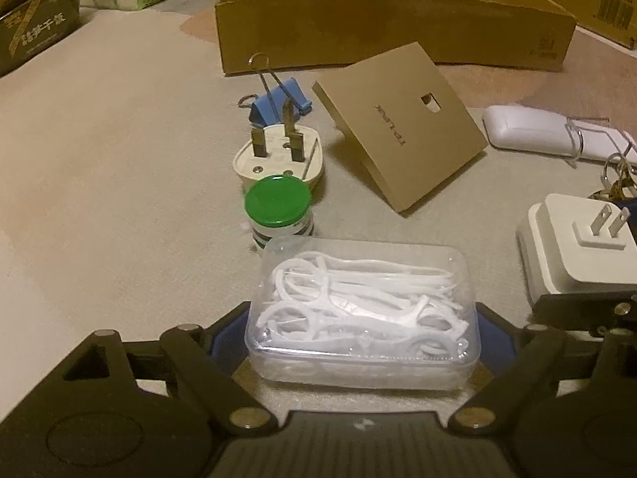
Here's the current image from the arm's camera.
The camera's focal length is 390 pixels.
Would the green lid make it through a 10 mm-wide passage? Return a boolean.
false
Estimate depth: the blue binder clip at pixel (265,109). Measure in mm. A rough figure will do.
239 mm
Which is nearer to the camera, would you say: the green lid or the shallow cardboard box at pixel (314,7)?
the green lid
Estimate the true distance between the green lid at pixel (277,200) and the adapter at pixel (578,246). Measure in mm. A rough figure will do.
142 mm
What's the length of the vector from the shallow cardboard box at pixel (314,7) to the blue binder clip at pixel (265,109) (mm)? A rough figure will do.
95 mm
